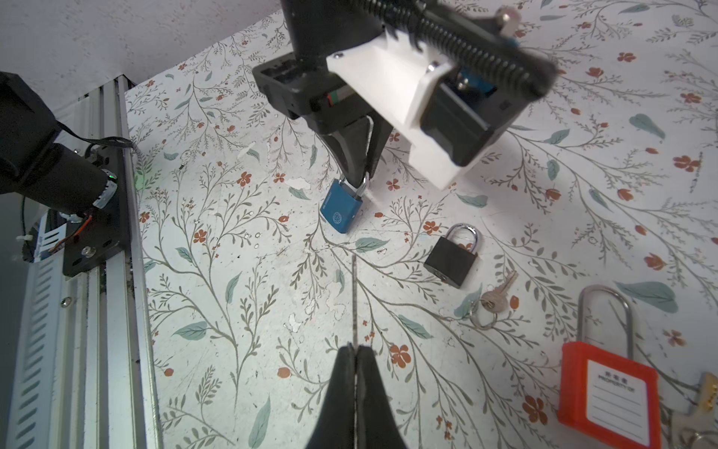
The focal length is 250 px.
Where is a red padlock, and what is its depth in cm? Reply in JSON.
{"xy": [610, 388], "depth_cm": 14.5}
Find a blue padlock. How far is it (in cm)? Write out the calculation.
Position in the image: (341, 210)
Opposite edges: (328, 191), (361, 206)
Apparent size = sqrt((361 - 328)^2 + (206 - 191)^2) = 36 px
True size: about 3.5 cm
Depth = focal length * true size / apparent size = 250 * 3.5 / 36 = 24.3 cm
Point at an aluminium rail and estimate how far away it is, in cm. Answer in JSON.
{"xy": [112, 272], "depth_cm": 27.4}
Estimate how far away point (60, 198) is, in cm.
27.7
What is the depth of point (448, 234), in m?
0.218
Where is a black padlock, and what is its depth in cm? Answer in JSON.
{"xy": [451, 258], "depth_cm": 20.2}
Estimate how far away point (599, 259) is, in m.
0.193
